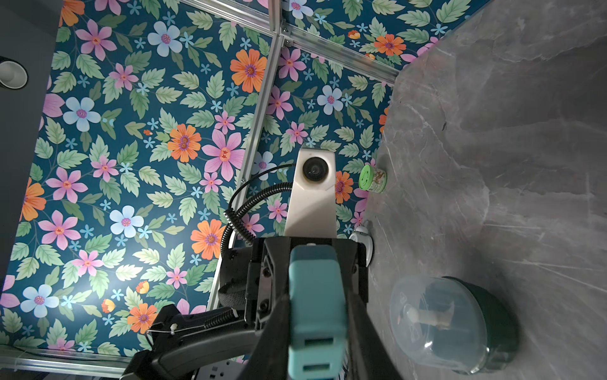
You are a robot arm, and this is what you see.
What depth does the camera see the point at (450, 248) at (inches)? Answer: I'd estimate 13.1 in.
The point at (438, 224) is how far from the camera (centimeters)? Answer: Somewhere near 36.8 cm.
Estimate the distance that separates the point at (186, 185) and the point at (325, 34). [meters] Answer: They're about 0.581 m apart.
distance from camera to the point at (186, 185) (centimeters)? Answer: Roughly 64.2 cm from the viewpoint.
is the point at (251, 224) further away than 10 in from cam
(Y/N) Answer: Y
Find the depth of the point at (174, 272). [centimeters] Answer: Roughly 66.3 cm from the viewpoint.
